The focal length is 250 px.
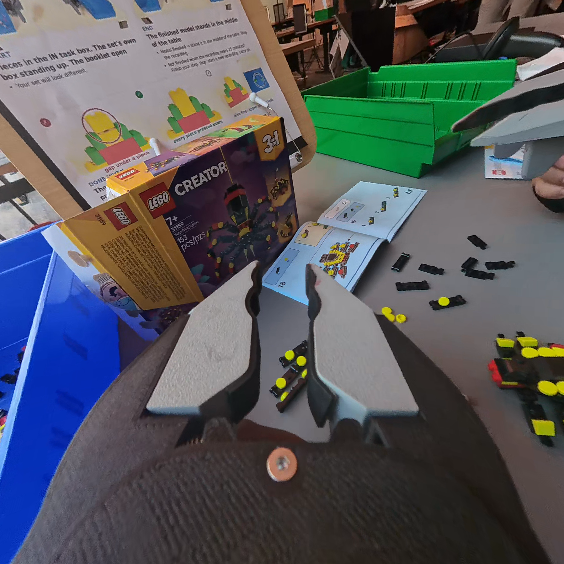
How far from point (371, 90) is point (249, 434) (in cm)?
70.2

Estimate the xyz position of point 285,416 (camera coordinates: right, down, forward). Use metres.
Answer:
(0.003, 0.101, 0.186)

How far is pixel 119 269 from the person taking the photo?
192mm

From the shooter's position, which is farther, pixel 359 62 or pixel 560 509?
pixel 359 62

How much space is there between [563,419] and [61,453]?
10.91 inches

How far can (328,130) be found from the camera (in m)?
0.480

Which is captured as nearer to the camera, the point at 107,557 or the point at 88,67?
the point at 107,557

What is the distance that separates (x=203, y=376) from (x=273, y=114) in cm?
37.2

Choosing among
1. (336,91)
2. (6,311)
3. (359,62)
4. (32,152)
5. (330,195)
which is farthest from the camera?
(359,62)

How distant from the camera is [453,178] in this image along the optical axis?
37.3 cm

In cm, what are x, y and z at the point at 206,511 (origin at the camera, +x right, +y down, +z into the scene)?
(-1.3, 4.0, 4.3)

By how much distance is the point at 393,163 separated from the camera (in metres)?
0.412

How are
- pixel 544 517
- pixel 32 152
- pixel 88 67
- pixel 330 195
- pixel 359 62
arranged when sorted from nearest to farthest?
pixel 544 517 → pixel 32 152 → pixel 88 67 → pixel 330 195 → pixel 359 62

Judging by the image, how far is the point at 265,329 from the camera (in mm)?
246

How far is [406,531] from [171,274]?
222 millimetres

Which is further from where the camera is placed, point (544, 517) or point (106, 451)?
point (544, 517)

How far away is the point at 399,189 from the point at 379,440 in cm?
39.6

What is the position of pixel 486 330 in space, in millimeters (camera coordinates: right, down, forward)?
(169, 40, 204)

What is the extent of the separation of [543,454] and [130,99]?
1.405ft

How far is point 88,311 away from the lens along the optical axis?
22.7 cm

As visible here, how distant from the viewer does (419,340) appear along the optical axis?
0.685ft

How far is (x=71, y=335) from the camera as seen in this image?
18.3 centimetres

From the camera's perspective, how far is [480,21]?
2.090 m
